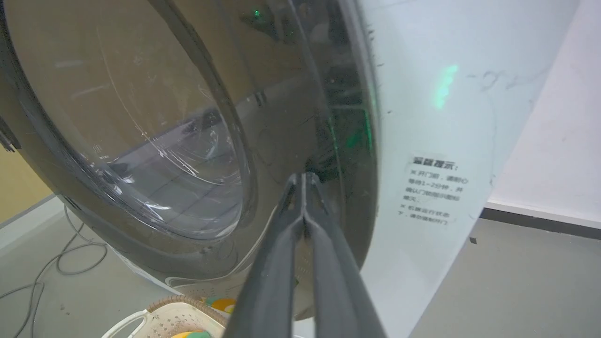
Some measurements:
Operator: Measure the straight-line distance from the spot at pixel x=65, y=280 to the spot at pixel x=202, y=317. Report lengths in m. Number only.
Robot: 0.544
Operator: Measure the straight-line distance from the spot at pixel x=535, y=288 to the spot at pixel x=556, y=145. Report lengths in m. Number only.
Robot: 0.347
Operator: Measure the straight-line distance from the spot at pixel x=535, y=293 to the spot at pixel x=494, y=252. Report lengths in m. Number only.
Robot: 0.119
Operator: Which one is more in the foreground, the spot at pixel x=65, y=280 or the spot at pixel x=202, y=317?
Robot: spot at pixel x=202, y=317
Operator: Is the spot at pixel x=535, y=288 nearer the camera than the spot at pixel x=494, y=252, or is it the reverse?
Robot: spot at pixel x=535, y=288
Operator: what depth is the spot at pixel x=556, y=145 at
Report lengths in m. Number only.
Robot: 0.522
